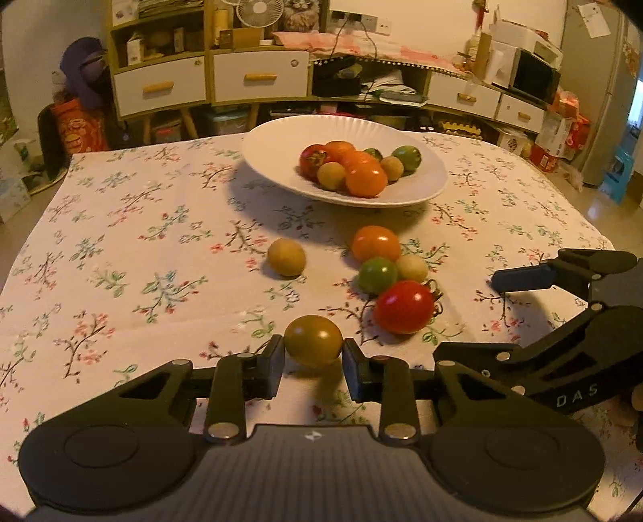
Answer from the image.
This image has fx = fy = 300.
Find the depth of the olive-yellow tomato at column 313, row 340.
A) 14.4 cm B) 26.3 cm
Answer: A
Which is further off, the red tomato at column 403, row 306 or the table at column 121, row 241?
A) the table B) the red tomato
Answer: A
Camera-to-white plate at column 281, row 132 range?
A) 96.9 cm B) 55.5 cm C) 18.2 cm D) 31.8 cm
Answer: D
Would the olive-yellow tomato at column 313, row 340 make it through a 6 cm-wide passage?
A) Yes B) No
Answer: A
